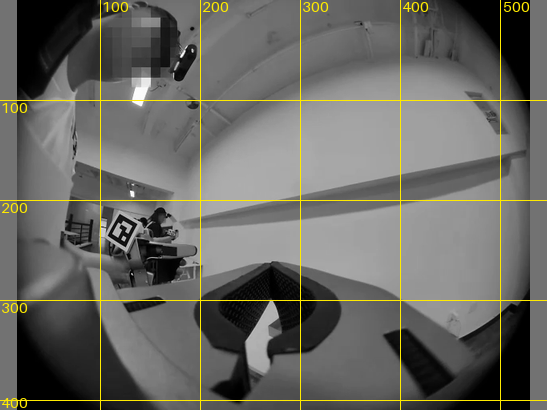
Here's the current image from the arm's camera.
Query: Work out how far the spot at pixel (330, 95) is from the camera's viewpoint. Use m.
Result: 0.899
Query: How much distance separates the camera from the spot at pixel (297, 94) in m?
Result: 1.144
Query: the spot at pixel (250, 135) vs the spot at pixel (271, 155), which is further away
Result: spot at pixel (250, 135)
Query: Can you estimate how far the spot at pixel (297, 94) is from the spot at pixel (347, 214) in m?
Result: 1.447
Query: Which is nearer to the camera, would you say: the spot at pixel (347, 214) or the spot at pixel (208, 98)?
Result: spot at pixel (347, 214)
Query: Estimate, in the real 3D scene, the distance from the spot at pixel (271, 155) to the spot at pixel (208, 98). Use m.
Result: 1.553
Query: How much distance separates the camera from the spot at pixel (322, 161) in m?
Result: 0.833
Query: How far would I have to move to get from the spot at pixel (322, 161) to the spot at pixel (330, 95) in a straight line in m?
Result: 0.795
